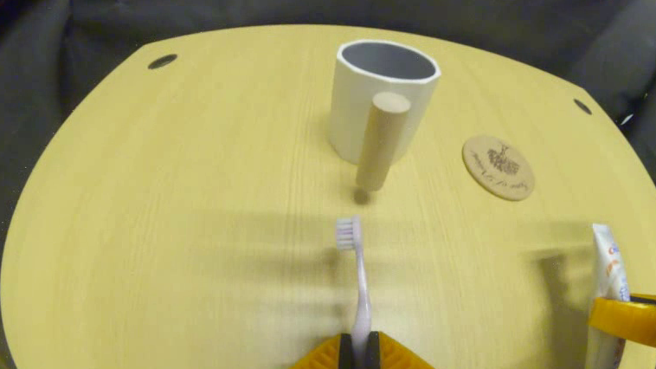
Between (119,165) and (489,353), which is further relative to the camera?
(119,165)

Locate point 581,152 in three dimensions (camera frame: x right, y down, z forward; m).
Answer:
(0.387, -0.073, 0.293)

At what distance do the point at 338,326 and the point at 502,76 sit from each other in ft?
1.65

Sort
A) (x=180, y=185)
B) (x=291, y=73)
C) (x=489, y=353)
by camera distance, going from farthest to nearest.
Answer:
(x=291, y=73) → (x=180, y=185) → (x=489, y=353)

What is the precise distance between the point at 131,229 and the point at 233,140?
13.4 centimetres

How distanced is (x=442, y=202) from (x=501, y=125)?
0.590 feet

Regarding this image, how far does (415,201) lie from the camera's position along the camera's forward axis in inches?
8.86

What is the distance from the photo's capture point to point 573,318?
0.15 metres

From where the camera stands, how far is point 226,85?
31.7 cm

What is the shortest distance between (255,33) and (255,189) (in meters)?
0.38

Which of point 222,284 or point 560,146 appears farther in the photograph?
point 560,146

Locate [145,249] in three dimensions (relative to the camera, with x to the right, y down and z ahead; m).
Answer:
(-0.149, 0.053, 0.183)

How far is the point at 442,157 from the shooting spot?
0.26m

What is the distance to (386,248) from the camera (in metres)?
0.20

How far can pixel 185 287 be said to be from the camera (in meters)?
0.17

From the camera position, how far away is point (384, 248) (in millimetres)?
196

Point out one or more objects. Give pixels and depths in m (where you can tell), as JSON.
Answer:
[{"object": "round cork coaster", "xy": [498, 167], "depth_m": 0.255}, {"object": "white cup", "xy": [378, 99]}, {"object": "pale pink toothbrush", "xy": [363, 318], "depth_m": 0.130}, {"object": "wooden desktop", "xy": [160, 242], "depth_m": 0.188}]

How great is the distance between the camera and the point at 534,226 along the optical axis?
0.697ft
